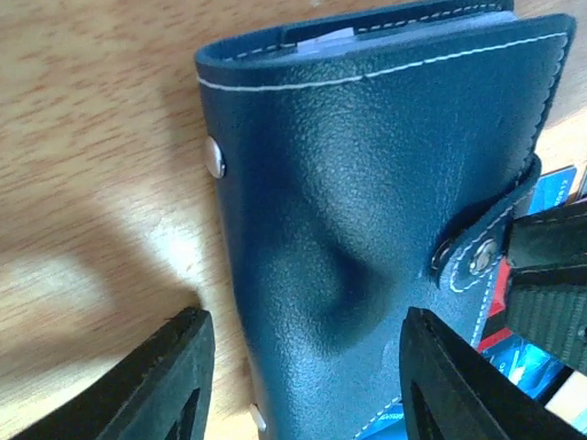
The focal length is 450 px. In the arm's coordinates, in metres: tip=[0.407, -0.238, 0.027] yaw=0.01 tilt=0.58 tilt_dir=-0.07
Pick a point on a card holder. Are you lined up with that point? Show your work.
Card holder: pixel (374, 170)
Where the gripper would land: (306, 332)
Gap right in the picture ~ 0.009 m
Gap up in the picture ~ 0.039 m
Picture right, in the arm's axes = (cos(yaw), sin(yaw)) = (cos(0.01), sin(0.01)) = (1.000, 0.010)
Picture up, in the arm's axes = (-sin(yaw), cos(yaw)) = (-0.010, 1.000)
Move = gap right * picture right + gap up * picture up = 0.009 * (1.000, 0.010) + 0.039 * (-0.010, 1.000) = (0.009, 0.039) m
Target = tip + move = (0.407, -0.238) + (0.009, 0.039) = (0.416, -0.199) m
Length of the move = sqrt(0.009**2 + 0.039**2) = 0.040 m
Lined up (within 0.02 m)? 0.040 >= 0.02, so no
